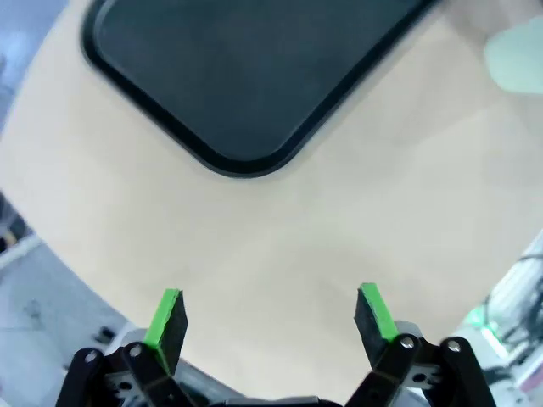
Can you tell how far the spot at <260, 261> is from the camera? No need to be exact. About 12 inches
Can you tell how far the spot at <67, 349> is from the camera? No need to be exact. About 61 inches
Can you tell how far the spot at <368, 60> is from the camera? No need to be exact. About 10 inches
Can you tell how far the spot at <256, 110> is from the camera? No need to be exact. About 10 inches
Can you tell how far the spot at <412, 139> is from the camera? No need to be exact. About 10 inches
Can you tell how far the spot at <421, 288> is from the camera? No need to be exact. About 12 inches
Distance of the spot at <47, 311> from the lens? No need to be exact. About 57 inches
